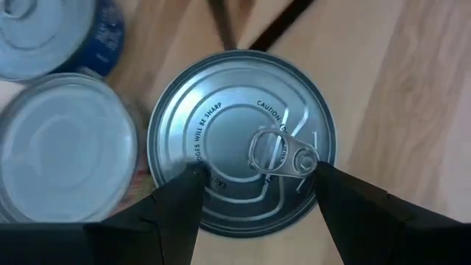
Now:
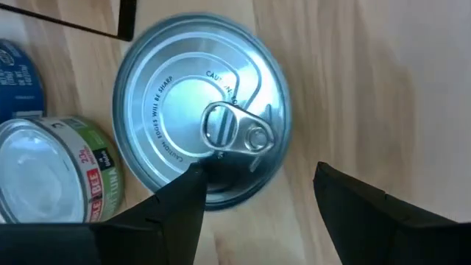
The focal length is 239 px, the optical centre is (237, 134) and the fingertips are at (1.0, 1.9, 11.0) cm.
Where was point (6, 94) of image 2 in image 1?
[92, 48]
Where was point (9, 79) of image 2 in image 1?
[104, 37]
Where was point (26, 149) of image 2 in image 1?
[86, 112]
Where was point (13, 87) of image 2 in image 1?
[101, 45]
